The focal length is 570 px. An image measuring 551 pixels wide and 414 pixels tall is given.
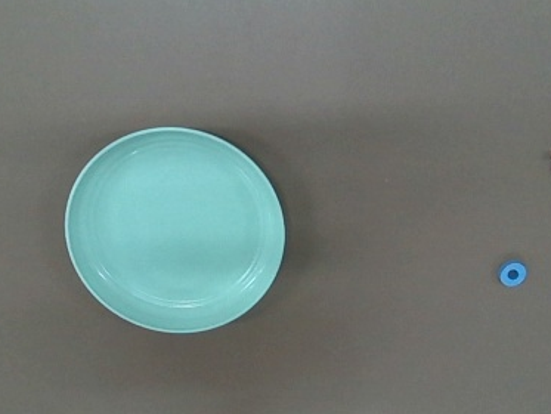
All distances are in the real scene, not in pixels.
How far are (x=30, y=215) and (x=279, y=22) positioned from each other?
0.937 feet

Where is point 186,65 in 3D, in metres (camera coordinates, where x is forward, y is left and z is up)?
(0.494, 0.076, 0.119)

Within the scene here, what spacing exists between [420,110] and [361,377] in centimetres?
27.9

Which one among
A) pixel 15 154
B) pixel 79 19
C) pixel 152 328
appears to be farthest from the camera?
pixel 152 328

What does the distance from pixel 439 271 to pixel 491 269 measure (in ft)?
0.166

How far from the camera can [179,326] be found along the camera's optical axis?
1.783 feet

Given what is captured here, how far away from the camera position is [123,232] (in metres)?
0.533

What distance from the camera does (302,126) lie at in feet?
1.688

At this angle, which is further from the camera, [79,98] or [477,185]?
[477,185]

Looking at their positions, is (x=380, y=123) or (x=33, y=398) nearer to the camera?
(x=380, y=123)

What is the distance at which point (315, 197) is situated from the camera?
0.535 meters

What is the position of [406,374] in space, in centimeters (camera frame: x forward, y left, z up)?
(59.9, -13.9, -17.8)

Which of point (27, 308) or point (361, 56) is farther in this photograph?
point (27, 308)

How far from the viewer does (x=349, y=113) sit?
20.19 inches

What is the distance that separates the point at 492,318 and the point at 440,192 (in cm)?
14.9

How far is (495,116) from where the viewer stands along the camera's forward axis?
0.519m

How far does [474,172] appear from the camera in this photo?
0.534m

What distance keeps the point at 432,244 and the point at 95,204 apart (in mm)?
319

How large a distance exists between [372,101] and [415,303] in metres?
0.206

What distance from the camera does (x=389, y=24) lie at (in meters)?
0.492

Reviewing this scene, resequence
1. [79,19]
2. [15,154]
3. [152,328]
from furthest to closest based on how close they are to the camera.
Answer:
[152,328], [15,154], [79,19]

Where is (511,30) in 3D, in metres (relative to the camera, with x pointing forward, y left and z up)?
(0.498, -0.196, 0.146)

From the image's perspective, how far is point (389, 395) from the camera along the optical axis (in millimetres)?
607
